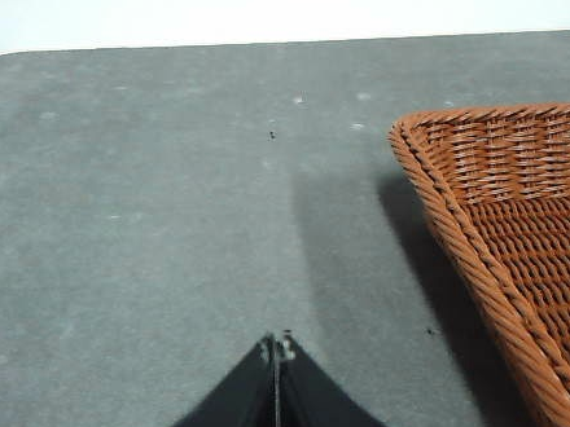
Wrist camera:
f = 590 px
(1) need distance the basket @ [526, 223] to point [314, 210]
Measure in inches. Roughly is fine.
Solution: about 5 in
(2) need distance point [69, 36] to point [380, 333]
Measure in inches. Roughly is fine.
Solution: about 23 in
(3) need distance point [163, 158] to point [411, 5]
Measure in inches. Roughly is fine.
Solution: about 17 in
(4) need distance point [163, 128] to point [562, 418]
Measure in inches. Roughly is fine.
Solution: about 16 in
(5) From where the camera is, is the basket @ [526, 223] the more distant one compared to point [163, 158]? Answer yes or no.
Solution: no
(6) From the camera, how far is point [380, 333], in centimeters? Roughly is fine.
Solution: about 30 cm
